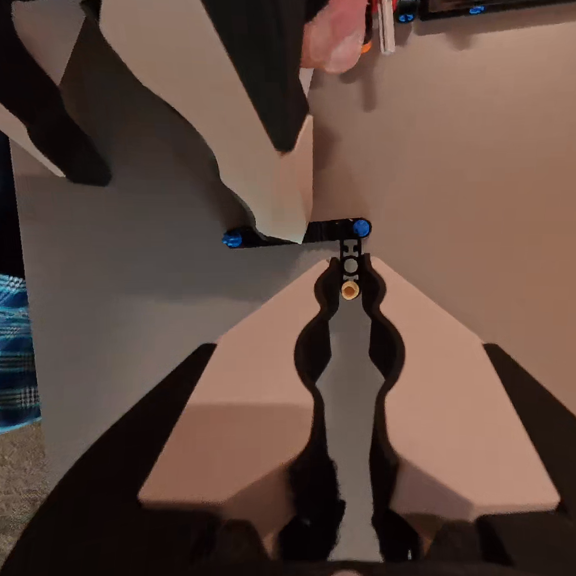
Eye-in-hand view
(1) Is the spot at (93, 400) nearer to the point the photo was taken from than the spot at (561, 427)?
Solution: Nope
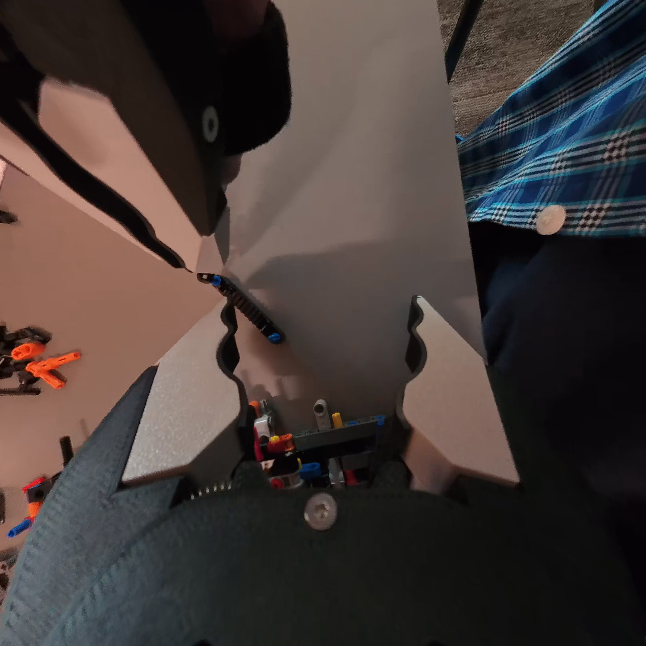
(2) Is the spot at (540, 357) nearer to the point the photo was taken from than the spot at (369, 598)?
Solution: Nope
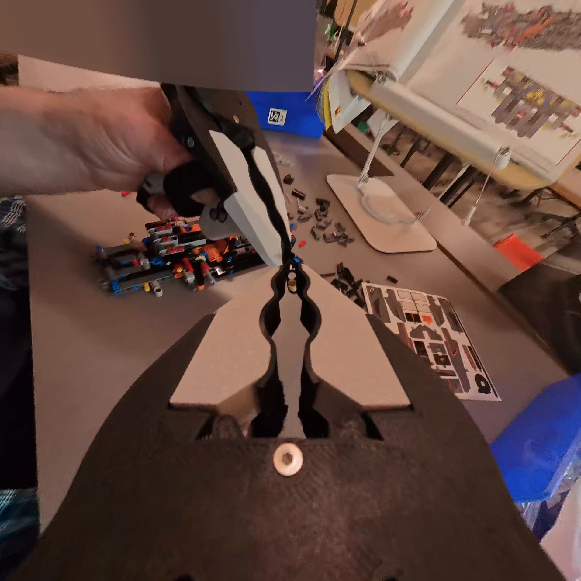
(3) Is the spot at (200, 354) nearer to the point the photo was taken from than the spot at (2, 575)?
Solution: Yep
